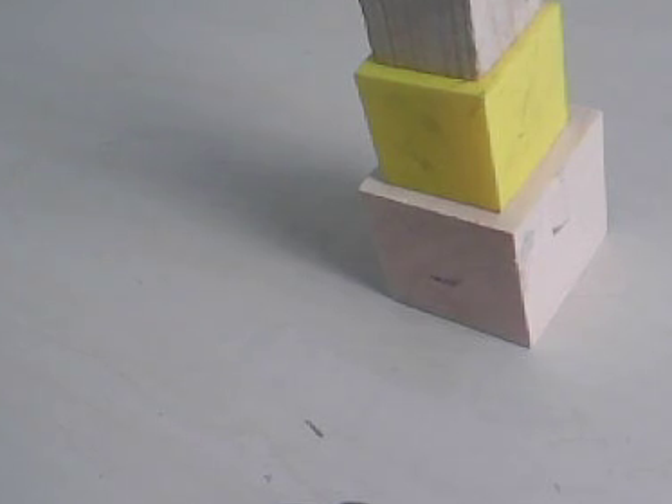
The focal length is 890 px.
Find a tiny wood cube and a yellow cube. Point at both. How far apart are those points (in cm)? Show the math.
Tiny wood cube: at (498, 274), depth ≈ 38.0 cm
Yellow cube: at (453, 139), depth ≈ 34.7 cm
Gap in the image plane ≈ 5.7 cm
Depth gap = 38.0 - 34.7 = 3.3 cm
Total distance = √(gap in the image plane² + depth gap²) = √(5.7² + 3.3²) = 6.6 cm
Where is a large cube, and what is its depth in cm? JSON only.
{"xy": [445, 9], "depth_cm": 31.2}
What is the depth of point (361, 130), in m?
0.56
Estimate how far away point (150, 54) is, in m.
0.69
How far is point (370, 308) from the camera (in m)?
0.46
